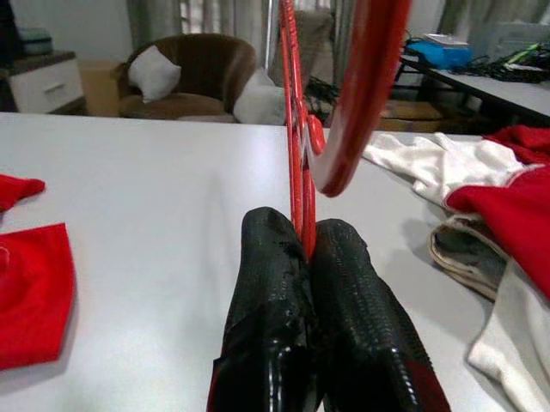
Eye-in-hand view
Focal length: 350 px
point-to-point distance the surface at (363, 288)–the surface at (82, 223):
0.353 m
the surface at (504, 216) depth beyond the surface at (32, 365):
0.072 m
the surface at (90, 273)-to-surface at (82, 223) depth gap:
0.060 m
